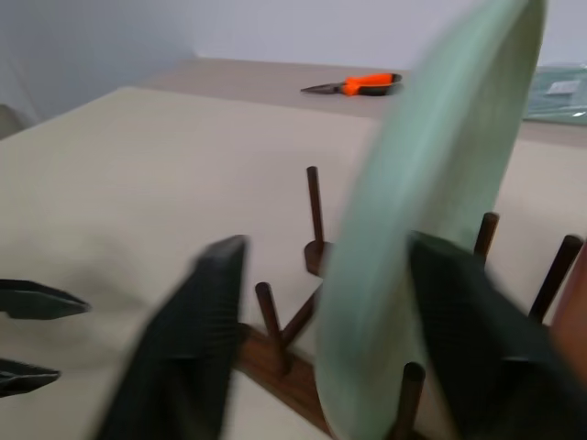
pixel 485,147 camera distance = 7.7 inches
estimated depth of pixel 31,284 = 8.9 inches
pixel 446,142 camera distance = 3.5 inches
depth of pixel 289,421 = 8.2 inches
